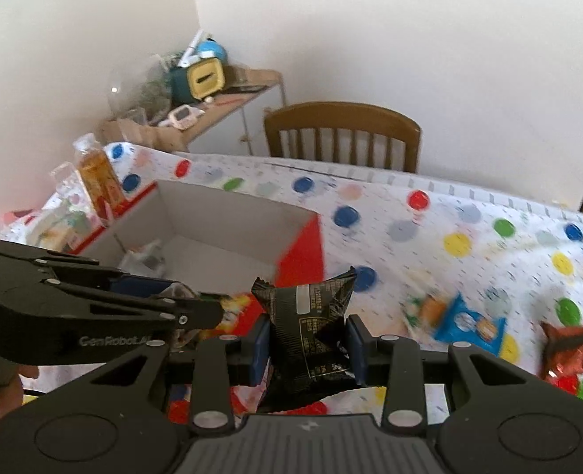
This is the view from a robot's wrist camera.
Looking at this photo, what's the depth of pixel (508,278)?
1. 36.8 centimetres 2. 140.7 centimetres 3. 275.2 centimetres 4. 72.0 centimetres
1.

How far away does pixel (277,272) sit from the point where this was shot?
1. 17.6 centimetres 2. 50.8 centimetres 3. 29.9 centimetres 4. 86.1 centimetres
3.

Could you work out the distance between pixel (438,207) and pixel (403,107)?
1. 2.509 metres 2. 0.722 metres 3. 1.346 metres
2.

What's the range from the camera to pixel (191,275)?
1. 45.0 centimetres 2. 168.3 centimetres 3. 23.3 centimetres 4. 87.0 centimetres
1.

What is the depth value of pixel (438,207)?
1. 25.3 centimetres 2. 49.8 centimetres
2.

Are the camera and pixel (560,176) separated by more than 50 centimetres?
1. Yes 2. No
1.

